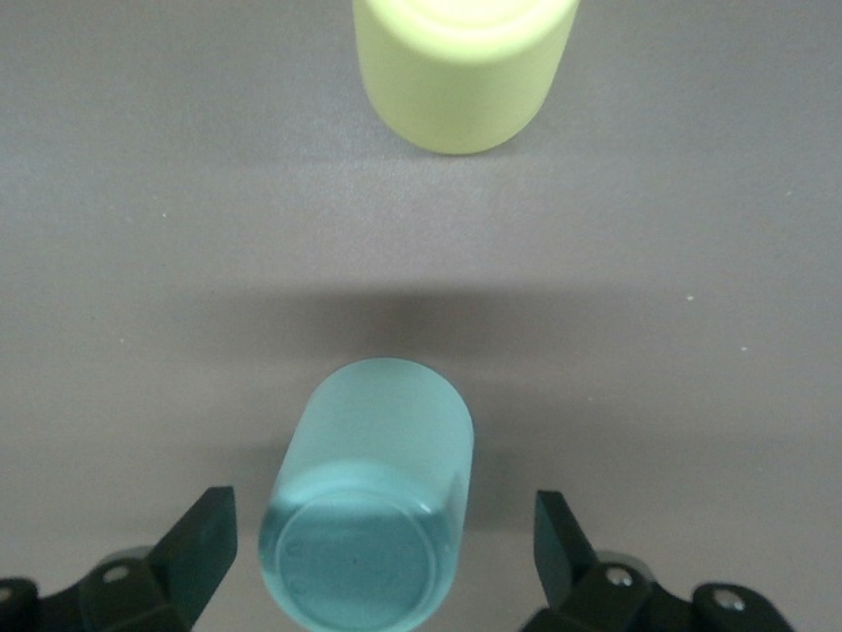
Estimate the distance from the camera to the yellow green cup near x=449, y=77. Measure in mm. 131 mm.
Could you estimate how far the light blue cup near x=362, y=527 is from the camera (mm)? 134 mm.
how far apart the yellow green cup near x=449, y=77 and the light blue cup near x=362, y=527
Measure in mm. 120 mm.
